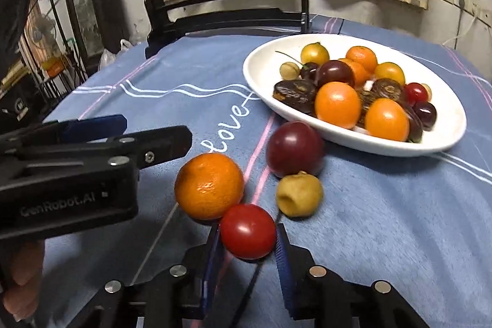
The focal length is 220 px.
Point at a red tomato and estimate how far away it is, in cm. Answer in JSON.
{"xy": [248, 231], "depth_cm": 10.7}
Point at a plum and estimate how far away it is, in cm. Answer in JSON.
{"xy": [295, 148], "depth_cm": 13.0}
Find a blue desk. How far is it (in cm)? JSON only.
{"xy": [407, 234], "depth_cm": 11.1}
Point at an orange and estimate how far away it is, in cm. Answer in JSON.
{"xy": [209, 185], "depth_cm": 12.0}
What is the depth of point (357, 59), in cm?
20.8
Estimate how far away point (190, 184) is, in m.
0.12
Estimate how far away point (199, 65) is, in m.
0.31
